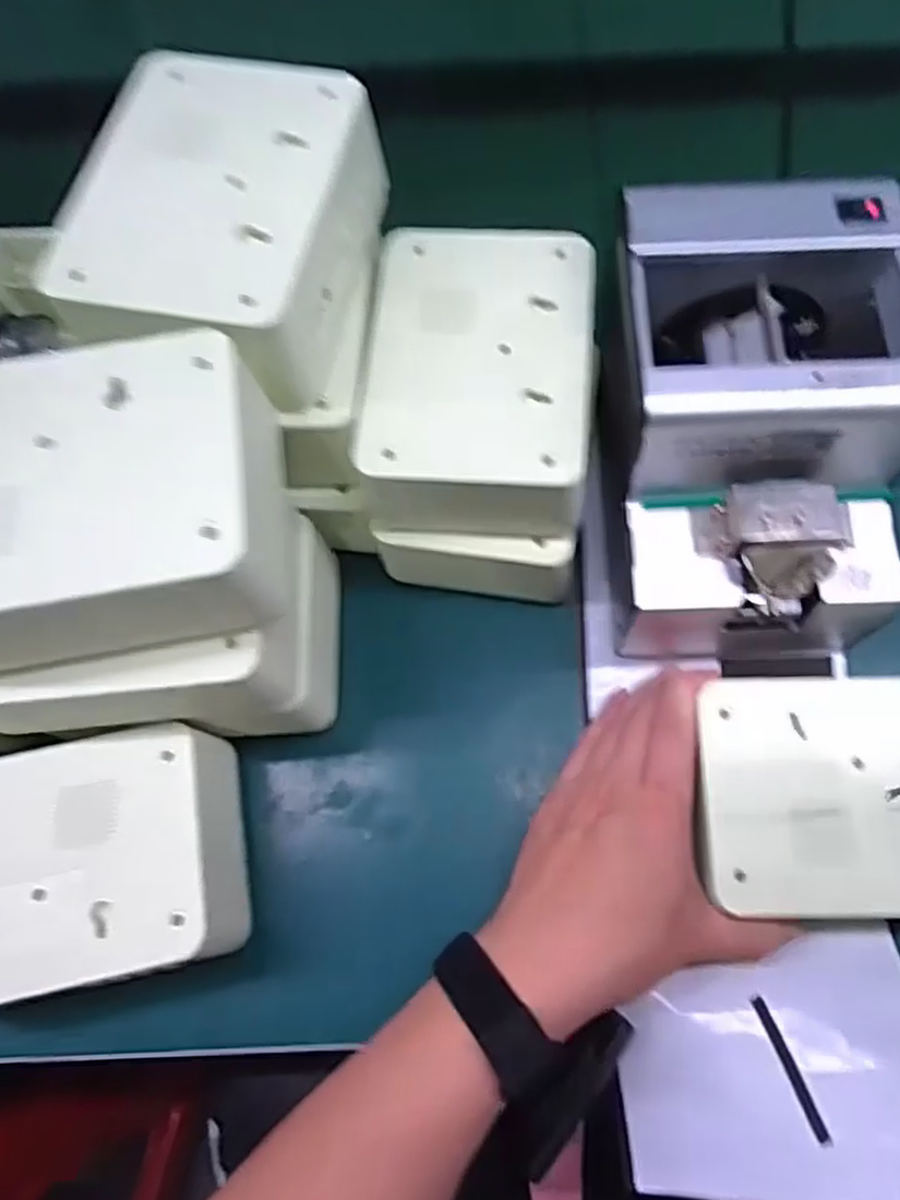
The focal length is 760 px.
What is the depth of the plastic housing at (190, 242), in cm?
33.2
